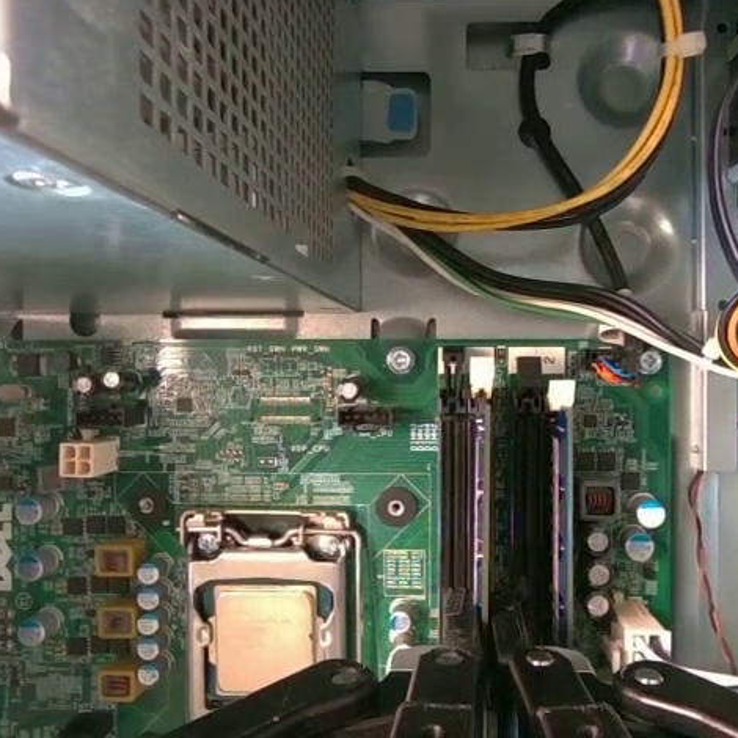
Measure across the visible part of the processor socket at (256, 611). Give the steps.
True size ~ 5.0 cm
Edges: (187, 615), (359, 606)
Apparent size = sqrt((359 - 187)**2 + (615 - 606)**2) = 172 px
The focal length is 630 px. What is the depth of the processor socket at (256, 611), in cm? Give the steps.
Depth = focal length * true size / apparent size = 630 * 5.0 / 172 = 18.3 cm
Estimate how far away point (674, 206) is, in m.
0.19
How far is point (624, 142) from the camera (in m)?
0.19
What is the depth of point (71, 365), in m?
0.19
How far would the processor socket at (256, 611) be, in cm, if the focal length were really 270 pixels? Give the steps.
Depth = focal length * true size / apparent size = 270 * 5.0 / 172 = 7.8 cm
